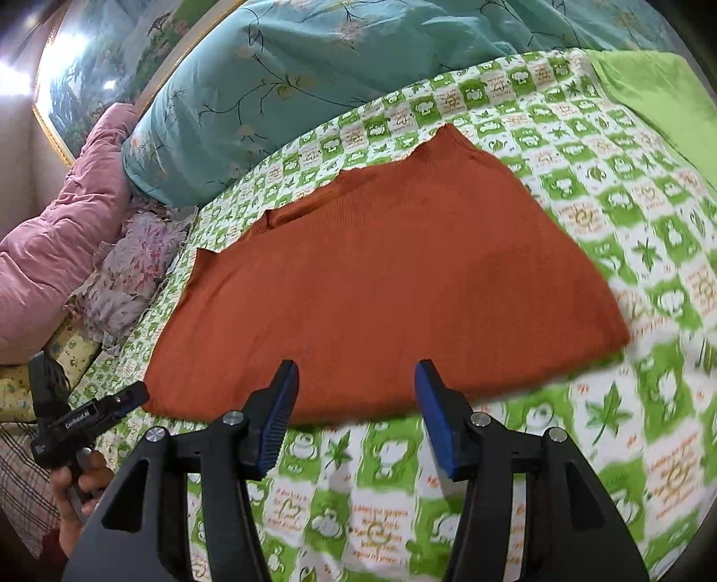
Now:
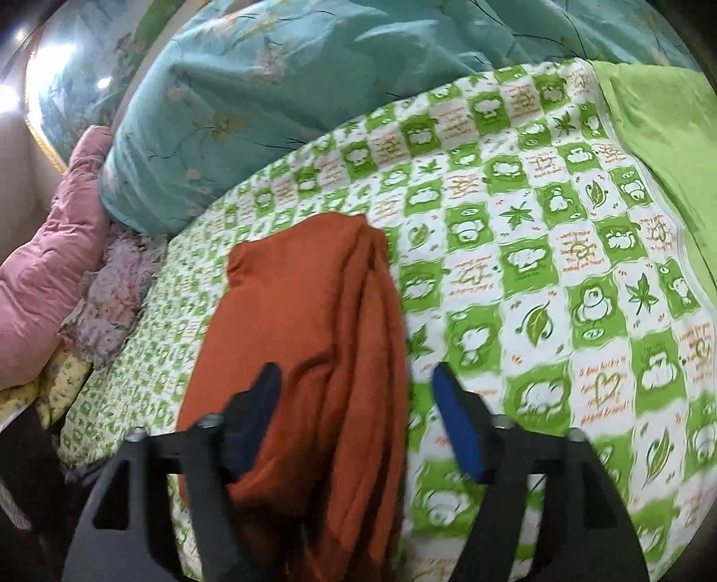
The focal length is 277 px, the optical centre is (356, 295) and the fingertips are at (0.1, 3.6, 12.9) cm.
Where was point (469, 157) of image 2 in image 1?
[511, 109]
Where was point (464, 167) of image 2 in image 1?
[510, 112]
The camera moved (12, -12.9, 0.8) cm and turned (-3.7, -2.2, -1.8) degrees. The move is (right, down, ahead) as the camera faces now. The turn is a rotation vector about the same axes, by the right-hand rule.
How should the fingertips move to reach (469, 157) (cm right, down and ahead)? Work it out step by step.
In image 1: (511, 109)
Lens distortion: too large to triangulate
Depth by eye ≈ 23.2 cm
Right of the camera ≈ 11.2 cm
Down from the camera ≈ -13.7 cm
From the fingertips = (right, down, depth) - fingertips = (11.2, -13.7, 23.2) - (0.1, 3.6, 12.9) = (11.1, -17.3, 10.3) cm
Is that point where the fingertips would close? no
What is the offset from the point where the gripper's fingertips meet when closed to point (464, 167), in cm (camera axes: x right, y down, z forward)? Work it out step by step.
In image 1: (510, 112)
Lens distortion: too large to triangulate
Depth by eye ≈ 23.1 cm
Right of the camera ≈ 10.4 cm
Down from the camera ≈ -12.4 cm
From the fingertips = (right, down, depth) - fingertips = (10.4, -12.4, 23.1) - (0.1, 3.6, 12.9) = (10.3, -16.0, 10.2) cm
Is that point where the fingertips would close? no
